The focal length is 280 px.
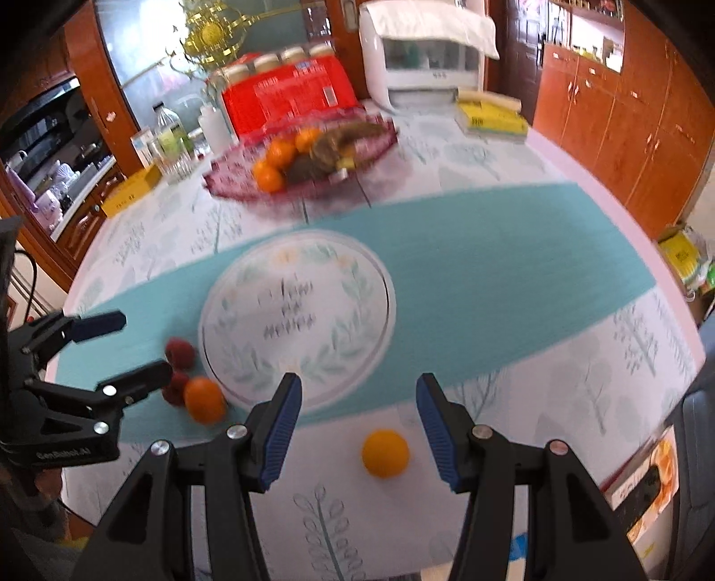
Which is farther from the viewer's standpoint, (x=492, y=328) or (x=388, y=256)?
(x=388, y=256)

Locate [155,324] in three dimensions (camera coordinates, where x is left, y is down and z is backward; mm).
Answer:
(251, 20, -269)

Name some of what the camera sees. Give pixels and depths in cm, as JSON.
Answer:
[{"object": "smaller yellow-orange citrus", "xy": [385, 452], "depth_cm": 15.9}]

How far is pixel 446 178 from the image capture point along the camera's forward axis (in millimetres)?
345

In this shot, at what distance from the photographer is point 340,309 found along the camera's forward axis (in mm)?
251

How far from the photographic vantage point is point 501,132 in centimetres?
40.1

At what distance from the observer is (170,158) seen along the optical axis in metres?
0.429

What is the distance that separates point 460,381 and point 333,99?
603 mm

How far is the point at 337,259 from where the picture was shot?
0.283m

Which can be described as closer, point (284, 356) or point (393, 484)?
point (393, 484)

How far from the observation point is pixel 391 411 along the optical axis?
0.198 meters

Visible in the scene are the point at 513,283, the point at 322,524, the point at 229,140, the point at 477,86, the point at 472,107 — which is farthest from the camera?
the point at 229,140

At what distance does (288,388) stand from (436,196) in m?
0.311

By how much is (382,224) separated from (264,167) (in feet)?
0.618

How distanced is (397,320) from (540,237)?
0.216m

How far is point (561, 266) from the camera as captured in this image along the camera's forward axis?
0.813ft

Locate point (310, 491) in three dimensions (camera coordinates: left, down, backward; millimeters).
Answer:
(36, 138, -169)

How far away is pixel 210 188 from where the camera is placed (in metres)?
0.284
